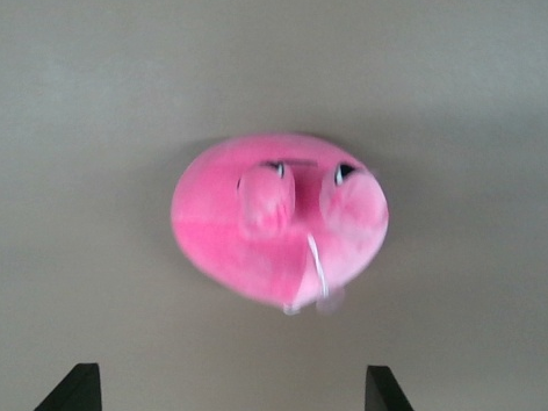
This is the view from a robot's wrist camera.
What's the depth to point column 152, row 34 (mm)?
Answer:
About 428 mm.
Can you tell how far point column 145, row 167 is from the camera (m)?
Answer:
Estimated at 0.450 m.
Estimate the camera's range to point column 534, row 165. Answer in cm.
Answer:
Somewhere near 48.0 cm.
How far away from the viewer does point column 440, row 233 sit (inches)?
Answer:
Somewhere near 19.2 in.
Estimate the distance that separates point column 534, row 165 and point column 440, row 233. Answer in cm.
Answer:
12.0 cm or so.
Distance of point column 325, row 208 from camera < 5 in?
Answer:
no
